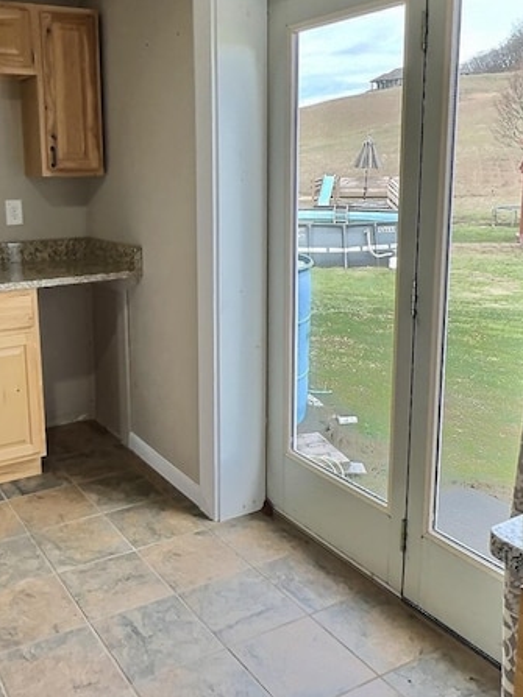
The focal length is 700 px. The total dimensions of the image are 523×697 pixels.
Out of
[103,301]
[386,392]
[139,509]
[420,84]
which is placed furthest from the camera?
[103,301]

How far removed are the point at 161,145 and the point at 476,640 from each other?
82.0 inches

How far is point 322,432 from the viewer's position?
2.65 meters

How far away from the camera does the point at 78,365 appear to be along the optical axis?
3858 millimetres

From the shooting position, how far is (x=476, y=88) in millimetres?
1877

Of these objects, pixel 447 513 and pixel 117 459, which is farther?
pixel 117 459

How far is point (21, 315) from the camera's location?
297 cm

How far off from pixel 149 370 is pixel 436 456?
1518 mm

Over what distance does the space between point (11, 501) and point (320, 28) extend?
7.45 feet

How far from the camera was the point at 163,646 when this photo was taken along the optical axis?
216 cm

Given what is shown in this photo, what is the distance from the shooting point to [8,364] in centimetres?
300

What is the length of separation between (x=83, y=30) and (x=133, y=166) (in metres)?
0.73

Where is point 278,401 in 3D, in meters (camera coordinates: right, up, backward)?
(0.06, -0.20, -2.82)

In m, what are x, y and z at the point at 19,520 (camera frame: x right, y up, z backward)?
(-1.00, -0.70, -2.86)

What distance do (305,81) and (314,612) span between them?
1765 millimetres

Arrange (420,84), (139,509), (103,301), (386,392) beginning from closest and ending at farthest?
1. (420,84)
2. (386,392)
3. (139,509)
4. (103,301)

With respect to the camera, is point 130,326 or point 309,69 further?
point 130,326

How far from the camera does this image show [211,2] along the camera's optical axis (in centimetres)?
236

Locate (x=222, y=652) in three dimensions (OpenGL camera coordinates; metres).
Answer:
(-0.12, -0.89, -2.15)

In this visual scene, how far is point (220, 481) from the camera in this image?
2843 mm

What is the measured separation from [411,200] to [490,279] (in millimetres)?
332

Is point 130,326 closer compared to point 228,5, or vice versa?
point 228,5

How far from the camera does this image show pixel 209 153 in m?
2.50
